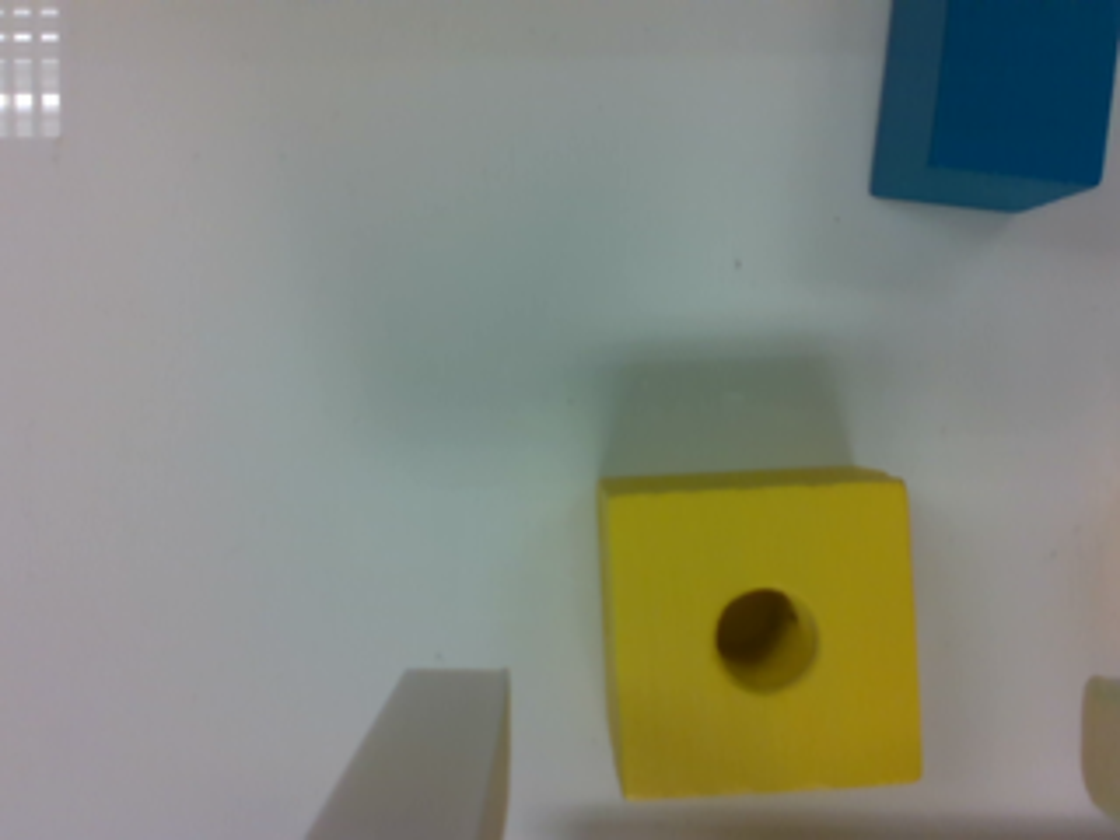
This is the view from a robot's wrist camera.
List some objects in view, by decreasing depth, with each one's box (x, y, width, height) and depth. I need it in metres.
yellow cube with hole: [598, 469, 322, 329], 0.197 m
blue block: [872, 0, 248, 214], 0.176 m

